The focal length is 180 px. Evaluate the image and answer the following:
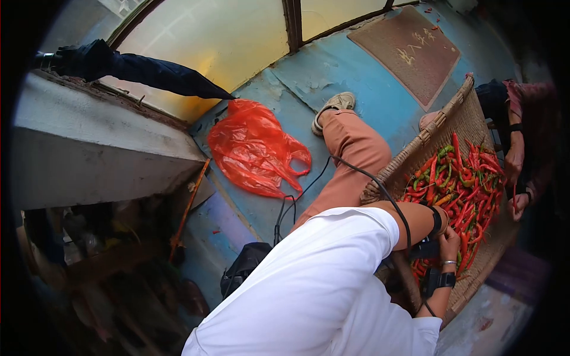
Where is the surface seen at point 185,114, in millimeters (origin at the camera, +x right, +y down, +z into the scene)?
(-457, -256, 683)

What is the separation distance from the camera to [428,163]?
35.2 cm

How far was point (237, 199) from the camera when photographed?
74.3 centimetres

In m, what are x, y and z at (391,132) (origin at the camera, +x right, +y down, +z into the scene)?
(0.445, -0.176, 0.695)

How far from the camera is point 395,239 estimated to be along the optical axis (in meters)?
0.20

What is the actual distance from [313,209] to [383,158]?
17.1 centimetres

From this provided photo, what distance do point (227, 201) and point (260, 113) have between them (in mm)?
393

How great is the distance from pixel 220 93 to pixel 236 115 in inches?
4.75

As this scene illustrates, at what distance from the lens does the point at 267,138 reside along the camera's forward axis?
2.349 feet

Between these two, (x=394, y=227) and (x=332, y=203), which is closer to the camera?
(x=394, y=227)

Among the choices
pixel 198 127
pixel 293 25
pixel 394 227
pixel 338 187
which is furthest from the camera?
pixel 198 127

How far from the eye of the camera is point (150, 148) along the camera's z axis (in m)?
0.41

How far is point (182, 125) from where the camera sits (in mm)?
680

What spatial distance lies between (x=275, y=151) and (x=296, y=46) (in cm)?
49.9

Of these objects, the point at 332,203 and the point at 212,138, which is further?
the point at 212,138

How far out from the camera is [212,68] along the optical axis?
1.823 feet

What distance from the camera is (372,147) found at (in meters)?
0.31

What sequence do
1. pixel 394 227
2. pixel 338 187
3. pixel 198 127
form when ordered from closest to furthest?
pixel 394 227 < pixel 338 187 < pixel 198 127

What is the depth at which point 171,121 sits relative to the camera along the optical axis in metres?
0.60

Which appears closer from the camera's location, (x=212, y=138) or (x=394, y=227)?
(x=394, y=227)

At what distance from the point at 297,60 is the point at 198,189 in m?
0.73

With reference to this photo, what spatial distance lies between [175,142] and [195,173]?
0.18 meters

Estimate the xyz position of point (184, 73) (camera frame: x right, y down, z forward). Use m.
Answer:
(-0.299, -0.285, 0.404)
